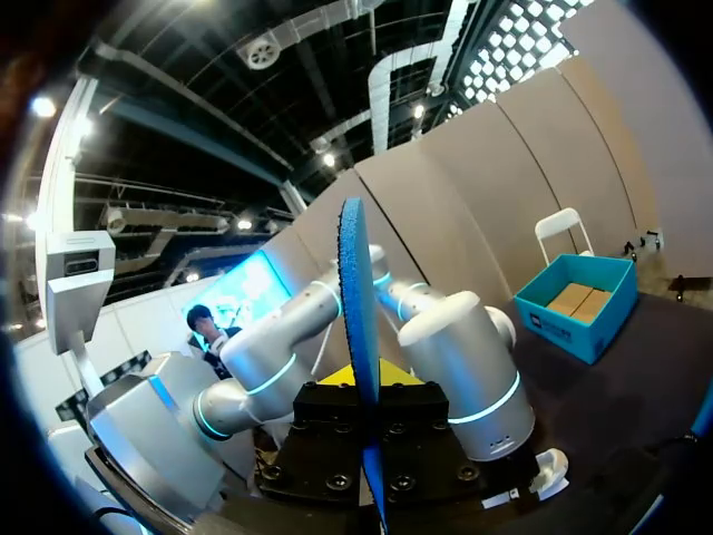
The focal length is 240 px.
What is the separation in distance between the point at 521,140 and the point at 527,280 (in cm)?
123.3

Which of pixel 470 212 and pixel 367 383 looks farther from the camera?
pixel 470 212

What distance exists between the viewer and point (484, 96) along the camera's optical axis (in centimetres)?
381.5

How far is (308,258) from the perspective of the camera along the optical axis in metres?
2.051

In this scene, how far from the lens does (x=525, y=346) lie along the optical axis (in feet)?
2.126

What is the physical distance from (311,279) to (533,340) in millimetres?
1808

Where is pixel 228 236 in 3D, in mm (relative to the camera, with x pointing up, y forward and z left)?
(986, 5327, 3789)

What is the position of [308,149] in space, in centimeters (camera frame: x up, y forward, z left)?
(318.7, 526.5, 164.7)

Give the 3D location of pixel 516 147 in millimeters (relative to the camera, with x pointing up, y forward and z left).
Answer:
(1058, 1482, -1205)

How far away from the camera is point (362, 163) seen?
1608 millimetres

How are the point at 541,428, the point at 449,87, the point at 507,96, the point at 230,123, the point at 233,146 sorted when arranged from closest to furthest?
the point at 541,428 < the point at 507,96 < the point at 230,123 < the point at 233,146 < the point at 449,87

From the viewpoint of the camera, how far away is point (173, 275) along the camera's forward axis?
13.558 ft

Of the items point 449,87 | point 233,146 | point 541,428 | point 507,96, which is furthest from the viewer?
point 449,87

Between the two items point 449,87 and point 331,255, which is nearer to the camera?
point 331,255

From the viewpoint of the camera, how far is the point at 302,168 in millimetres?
5450

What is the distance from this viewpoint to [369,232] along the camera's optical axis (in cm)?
168.1

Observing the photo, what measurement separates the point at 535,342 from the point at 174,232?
608.4cm

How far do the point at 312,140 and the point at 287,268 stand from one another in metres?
4.228

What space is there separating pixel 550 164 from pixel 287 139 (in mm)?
5172

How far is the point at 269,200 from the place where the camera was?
5.512m

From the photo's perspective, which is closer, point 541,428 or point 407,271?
point 541,428

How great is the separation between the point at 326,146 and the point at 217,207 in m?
3.170

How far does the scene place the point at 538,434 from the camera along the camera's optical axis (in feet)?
1.124
